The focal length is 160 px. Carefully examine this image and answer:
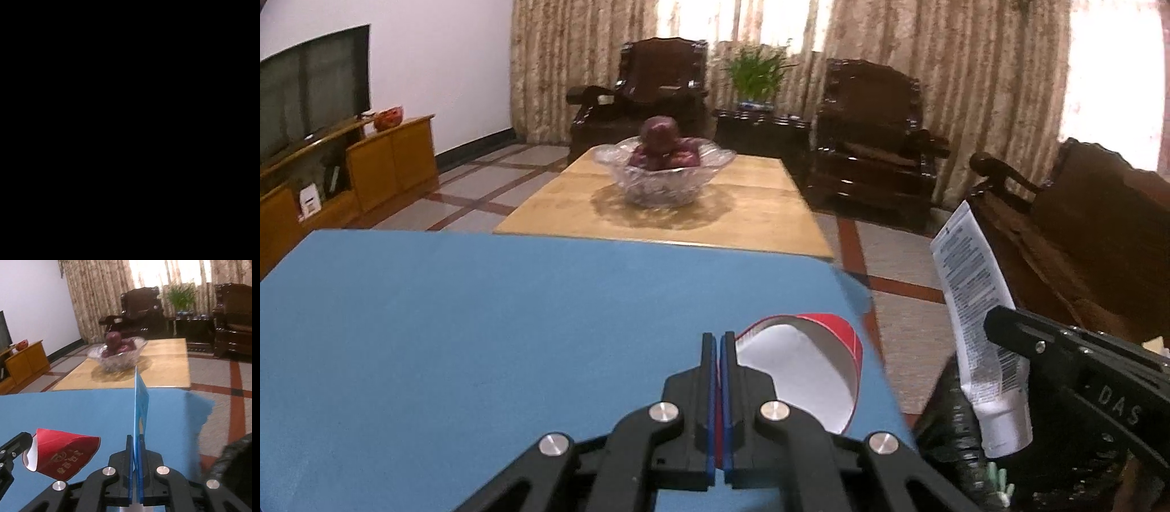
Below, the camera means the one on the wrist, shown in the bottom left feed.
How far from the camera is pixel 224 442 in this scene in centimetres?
76.2

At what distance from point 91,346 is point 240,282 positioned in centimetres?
323.2

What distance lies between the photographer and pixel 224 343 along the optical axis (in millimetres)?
1588

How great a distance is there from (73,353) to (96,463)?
338.1 centimetres

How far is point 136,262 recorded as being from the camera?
224.7 cm

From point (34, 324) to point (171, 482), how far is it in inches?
139.39

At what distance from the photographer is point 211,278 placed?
181.9cm

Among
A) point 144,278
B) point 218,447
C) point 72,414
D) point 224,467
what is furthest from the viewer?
point 144,278

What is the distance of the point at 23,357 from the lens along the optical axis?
2290mm

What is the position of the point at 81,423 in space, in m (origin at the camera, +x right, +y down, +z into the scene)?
(-0.120, 0.101, 0.417)

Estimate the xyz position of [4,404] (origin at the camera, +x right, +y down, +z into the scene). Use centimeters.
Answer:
(-64.9, 8.4, 67.1)

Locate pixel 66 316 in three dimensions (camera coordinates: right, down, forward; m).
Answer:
(-1.433, -1.679, 3.420)

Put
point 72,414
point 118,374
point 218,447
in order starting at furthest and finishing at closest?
point 218,447, point 118,374, point 72,414

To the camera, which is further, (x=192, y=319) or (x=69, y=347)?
(x=69, y=347)

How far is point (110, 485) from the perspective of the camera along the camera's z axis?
2.75 inches

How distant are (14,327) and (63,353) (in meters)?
1.364

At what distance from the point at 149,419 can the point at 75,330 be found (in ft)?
12.763

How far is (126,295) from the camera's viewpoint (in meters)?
2.568

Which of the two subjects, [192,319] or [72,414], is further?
[192,319]

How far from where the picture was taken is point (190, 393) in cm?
44.5

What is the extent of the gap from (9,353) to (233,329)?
3.347 metres

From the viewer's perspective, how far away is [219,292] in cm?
178.9

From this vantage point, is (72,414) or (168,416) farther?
(72,414)
